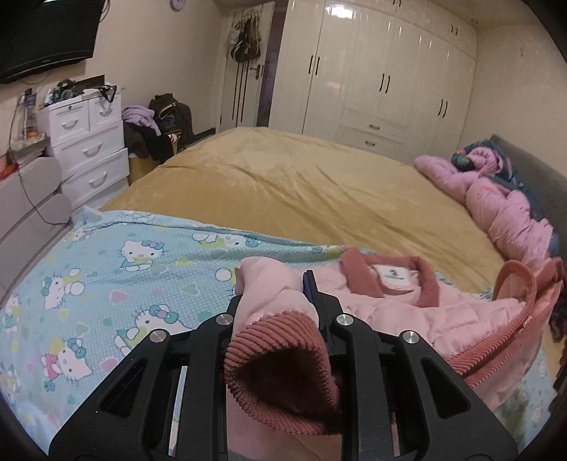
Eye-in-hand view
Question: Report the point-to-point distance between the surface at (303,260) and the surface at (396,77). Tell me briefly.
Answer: Close to 250.4cm.

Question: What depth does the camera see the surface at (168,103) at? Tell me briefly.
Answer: Close to 155.9cm.

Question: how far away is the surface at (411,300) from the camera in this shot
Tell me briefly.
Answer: Looks like 36.3cm.

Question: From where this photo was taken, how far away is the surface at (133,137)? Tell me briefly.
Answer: Somewhere near 109.7cm.

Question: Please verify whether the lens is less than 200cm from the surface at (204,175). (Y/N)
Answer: Y.

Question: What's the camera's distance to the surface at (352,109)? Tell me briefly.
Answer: Roughly 211.2cm.

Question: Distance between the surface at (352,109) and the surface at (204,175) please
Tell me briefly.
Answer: ~208.3cm

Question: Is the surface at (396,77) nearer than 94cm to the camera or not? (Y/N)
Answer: N.

